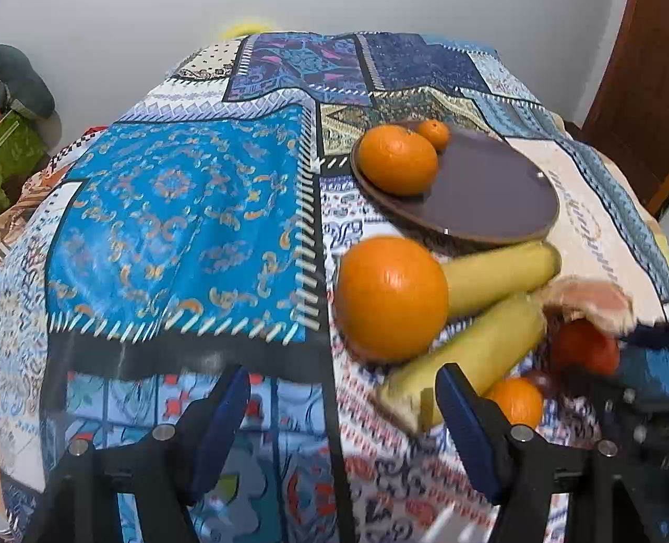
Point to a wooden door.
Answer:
(666, 68)

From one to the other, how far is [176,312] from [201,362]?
36mm

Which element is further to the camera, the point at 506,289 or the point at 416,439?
the point at 506,289

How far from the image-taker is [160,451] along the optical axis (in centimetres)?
6.1

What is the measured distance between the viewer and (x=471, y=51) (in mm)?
482

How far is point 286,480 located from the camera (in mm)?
123

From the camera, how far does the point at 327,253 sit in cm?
21.4

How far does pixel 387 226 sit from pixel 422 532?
19.7cm

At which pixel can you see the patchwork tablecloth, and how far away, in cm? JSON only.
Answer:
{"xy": [177, 220], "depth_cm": 21.6}

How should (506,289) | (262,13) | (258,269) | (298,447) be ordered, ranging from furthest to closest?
(262,13) > (258,269) > (506,289) > (298,447)

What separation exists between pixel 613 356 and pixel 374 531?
6.43 inches

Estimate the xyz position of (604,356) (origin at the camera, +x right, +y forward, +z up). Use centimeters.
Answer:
(15.4, 13.0, -4.7)

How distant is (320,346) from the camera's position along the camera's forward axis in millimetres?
179

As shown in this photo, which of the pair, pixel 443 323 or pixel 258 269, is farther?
pixel 258 269

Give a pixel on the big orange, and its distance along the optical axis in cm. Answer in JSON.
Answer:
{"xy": [391, 299], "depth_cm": 14.2}

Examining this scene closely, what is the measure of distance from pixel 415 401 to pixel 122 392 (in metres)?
0.175

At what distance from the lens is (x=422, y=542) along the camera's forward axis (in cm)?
10.4

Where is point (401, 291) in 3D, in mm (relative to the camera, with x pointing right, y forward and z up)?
(30, 143, -9)

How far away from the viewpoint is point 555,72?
4.259 ft

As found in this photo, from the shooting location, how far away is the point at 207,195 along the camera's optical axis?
22.7 cm
